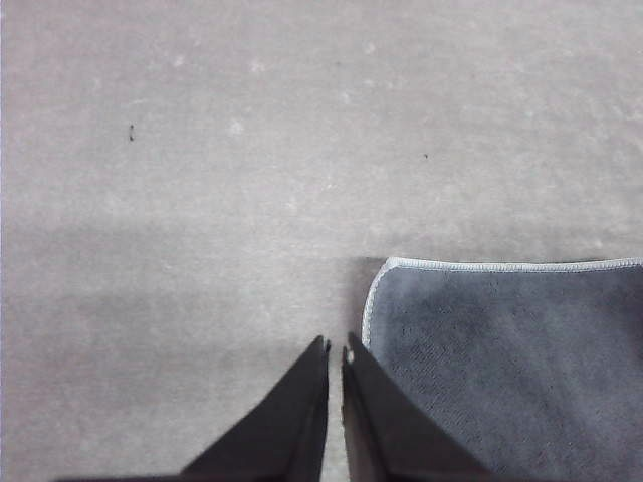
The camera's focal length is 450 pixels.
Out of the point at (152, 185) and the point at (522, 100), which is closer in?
The point at (152, 185)
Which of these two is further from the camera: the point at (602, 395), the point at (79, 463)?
The point at (602, 395)
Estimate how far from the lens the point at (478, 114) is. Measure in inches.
17.2 in
